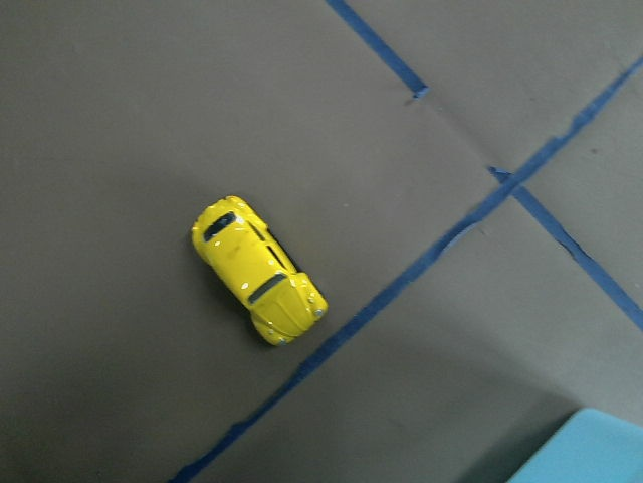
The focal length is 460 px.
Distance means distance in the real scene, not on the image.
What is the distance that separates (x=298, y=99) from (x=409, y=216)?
0.376ft

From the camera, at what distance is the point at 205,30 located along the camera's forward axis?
0.338m

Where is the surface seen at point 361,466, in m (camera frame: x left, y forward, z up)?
(-0.026, 0.315, -0.153)

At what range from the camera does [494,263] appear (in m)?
0.319

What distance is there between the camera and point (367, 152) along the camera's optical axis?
327 mm

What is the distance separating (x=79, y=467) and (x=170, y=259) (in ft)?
0.520

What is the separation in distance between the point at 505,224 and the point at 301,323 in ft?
0.509

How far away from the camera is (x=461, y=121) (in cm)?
32.6

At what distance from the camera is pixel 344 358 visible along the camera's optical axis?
12.59 inches

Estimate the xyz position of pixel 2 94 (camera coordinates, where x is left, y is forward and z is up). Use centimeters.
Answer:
(23.8, 34.4, 10.8)

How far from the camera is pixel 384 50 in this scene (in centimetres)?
33.1

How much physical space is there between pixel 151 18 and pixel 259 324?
23.7 centimetres

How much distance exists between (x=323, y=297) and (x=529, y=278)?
0.142 m

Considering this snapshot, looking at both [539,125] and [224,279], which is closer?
[224,279]

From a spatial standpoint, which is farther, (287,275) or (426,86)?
(426,86)

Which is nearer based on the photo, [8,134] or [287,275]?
[287,275]

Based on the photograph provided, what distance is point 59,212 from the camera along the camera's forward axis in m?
0.336

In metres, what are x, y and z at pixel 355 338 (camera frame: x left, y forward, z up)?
(-0.022, 0.320, -0.068)

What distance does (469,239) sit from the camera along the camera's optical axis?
12.63 inches

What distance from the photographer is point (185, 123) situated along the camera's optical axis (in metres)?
0.335

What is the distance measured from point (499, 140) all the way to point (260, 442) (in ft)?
0.874
